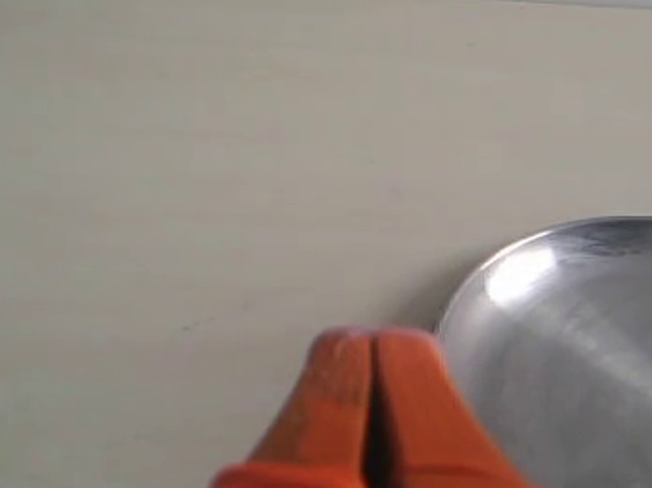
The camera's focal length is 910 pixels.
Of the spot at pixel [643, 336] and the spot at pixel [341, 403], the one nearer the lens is the spot at pixel [341, 403].
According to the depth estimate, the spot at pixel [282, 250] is forty-three centimetres from the camera.
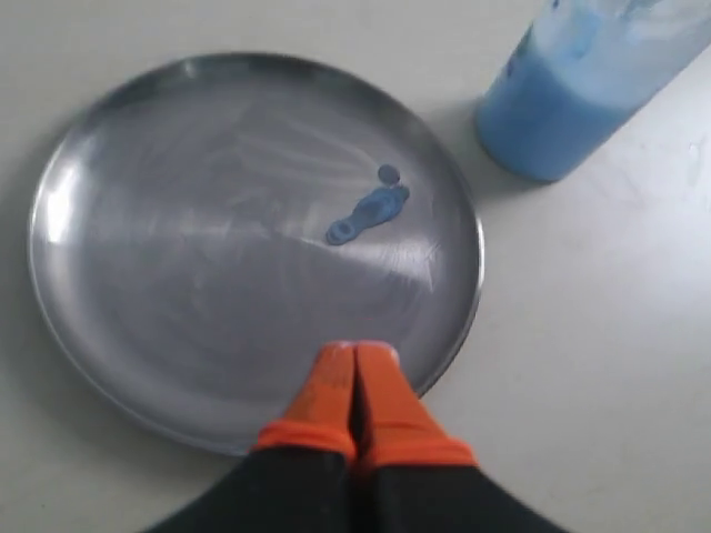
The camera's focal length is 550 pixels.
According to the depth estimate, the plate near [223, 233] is thirty-three centimetres from the camera.
